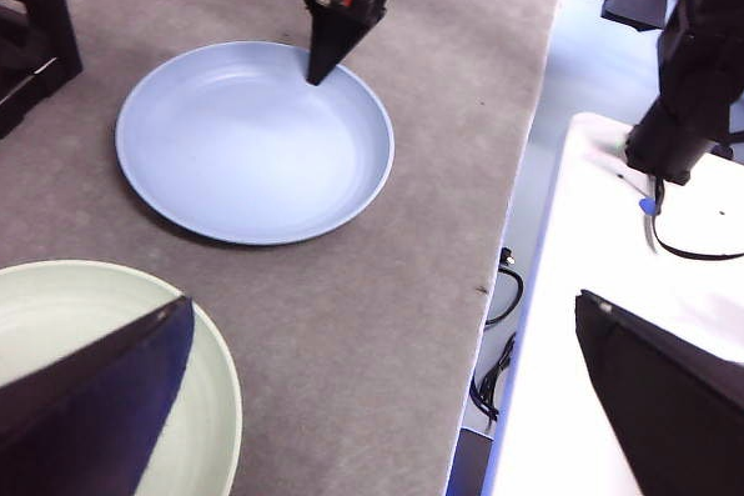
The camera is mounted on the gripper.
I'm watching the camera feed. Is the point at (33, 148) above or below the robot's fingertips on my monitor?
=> Above.
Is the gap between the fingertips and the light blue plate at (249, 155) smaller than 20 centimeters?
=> No.
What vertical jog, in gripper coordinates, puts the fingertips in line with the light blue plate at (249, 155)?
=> 5.1 centimeters down.
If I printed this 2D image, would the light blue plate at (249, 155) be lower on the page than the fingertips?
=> No.
